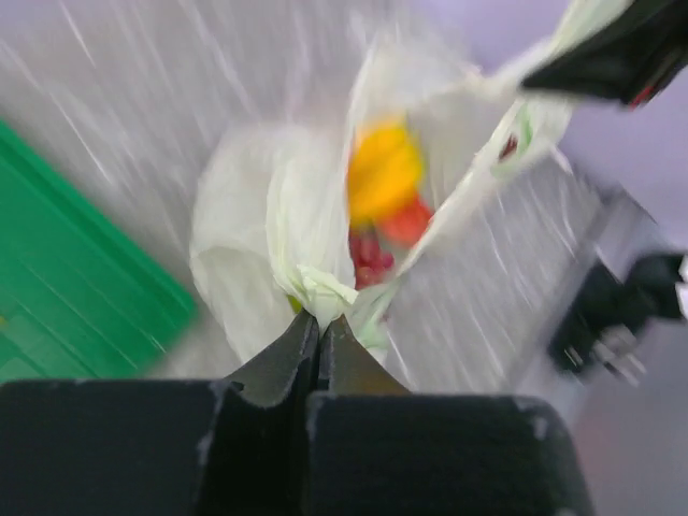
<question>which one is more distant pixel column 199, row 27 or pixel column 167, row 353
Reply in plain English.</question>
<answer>Comparing pixel column 199, row 27 with pixel column 167, row 353, the object at greater depth is pixel column 199, row 27.</answer>
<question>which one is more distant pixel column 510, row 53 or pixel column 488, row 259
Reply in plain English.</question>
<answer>Comparing pixel column 510, row 53 with pixel column 488, row 259, the object at greater depth is pixel column 510, row 53.</answer>
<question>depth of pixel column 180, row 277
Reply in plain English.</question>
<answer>The z-distance from the camera to pixel column 180, row 277 is 44.8 cm.</answer>
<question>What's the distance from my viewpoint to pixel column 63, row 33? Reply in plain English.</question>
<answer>The depth at pixel column 63, row 33 is 50.4 cm.</answer>
